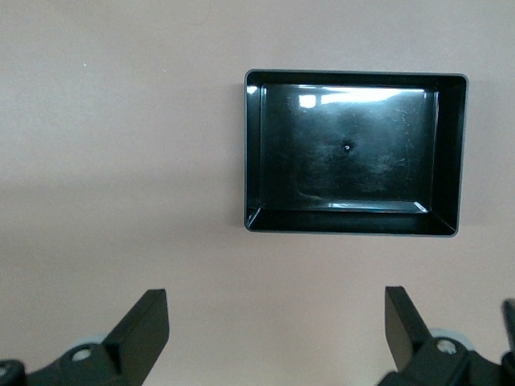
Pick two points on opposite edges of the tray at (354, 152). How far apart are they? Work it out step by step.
Real size ≈ 33.9 cm
Edge pixels: (245, 150), (461, 155)
Size in the image = √((461 - 245)² + (155 - 150)²) = 216 px
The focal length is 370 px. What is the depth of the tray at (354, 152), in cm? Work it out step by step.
Depth = focal length · real size / size in the image = 370 · 33.9 / 216 = 58.1 cm
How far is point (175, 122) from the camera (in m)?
0.646
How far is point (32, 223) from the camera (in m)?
0.678
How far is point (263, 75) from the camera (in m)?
0.566
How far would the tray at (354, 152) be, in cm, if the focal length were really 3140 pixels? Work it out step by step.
Depth = focal length · real size / size in the image = 3140 · 33.9 / 216 = 492.8 cm
